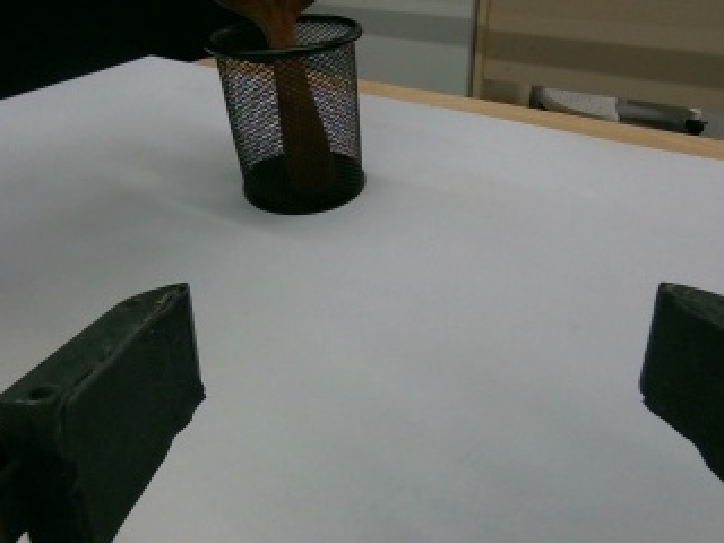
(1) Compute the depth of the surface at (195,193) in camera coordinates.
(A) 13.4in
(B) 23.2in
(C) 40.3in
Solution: A
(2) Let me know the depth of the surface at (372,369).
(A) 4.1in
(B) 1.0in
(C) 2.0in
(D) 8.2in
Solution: D
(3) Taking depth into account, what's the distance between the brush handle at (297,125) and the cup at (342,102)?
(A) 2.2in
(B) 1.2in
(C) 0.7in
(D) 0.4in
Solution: B
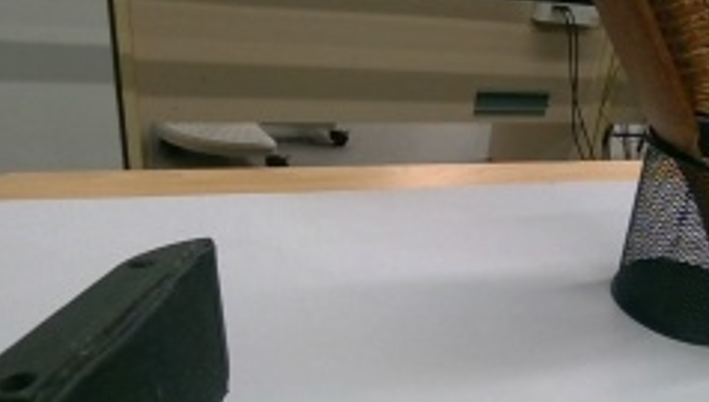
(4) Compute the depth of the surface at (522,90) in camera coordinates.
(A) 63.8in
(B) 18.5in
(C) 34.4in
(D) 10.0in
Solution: A
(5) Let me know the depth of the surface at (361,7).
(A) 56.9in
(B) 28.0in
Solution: A
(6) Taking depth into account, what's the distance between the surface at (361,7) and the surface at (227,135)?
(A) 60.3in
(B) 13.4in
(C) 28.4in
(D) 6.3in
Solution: C
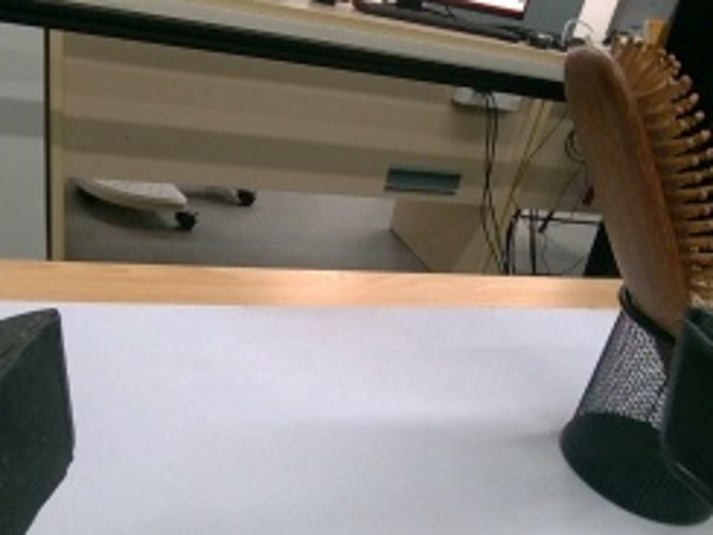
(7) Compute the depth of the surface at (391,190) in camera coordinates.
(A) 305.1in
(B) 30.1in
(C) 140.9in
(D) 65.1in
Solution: D
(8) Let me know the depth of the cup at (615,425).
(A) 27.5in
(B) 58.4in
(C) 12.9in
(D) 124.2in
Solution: C
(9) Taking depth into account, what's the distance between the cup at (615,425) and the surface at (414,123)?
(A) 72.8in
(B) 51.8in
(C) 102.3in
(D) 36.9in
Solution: B
